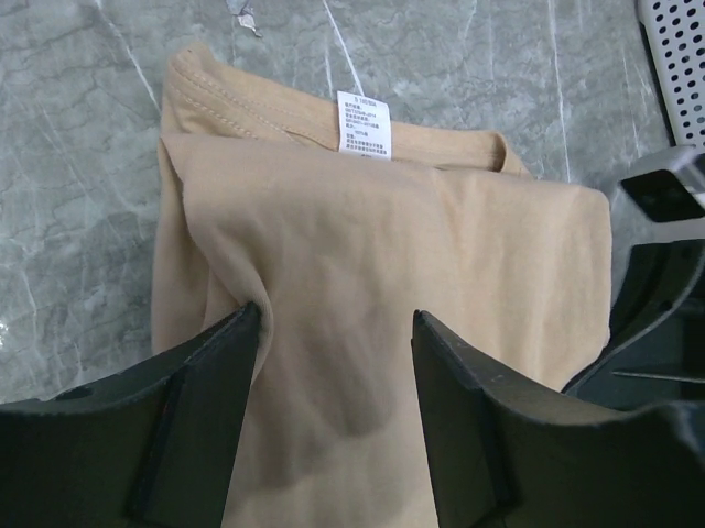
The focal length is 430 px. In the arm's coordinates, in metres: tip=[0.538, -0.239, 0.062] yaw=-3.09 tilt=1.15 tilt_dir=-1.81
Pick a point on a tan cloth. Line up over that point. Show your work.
Tan cloth: pixel (344, 242)
Going straight down, the gripper lands at: (323, 318)
Error right in the picture ~ 0.005 m
Error up in the picture ~ 0.028 m
Picture right, in the arm's axes = (cos(yaw), sin(yaw)) = (cos(-3.09), sin(-3.09)) = (-0.999, -0.052)
Picture up, in the arm's axes = (-sin(yaw), cos(yaw)) = (0.052, -0.999)
Move = error right * picture right + error up * picture up = 0.005 * (-0.999, -0.052) + 0.028 * (0.052, -0.999) = (-0.004, -0.028) m
New position = tip + move = (0.538, -0.239) + (-0.004, -0.028) = (0.534, -0.267) m
Length of the move = sqrt((-0.004)**2 + (-0.028)**2) = 0.028 m
Already lined up (within 0.02 m)? 0.028 >= 0.02, so no
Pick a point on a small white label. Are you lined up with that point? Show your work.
Small white label: pixel (366, 123)
Going straight down, the gripper lands at: (323, 318)
Error right in the picture ~ 0.030 m
Error up in the picture ~ 0.094 m
Picture right, in the arm's axes = (cos(yaw), sin(yaw)) = (cos(-3.09), sin(-3.09)) = (-0.999, -0.052)
Picture up, in the arm's axes = (-sin(yaw), cos(yaw)) = (0.052, -0.999)
Move = error right * picture right + error up * picture up = 0.030 * (-0.999, -0.052) + 0.094 * (0.052, -0.999) = (-0.025, -0.095) m
New position = tip + move = (0.538, -0.239) + (-0.025, -0.095) = (0.513, -0.334) m
Length of the move = sqrt((-0.025)**2 + (-0.095)**2) = 0.098 m
Lined up (within 0.02 m)? 0.098 >= 0.02, so no
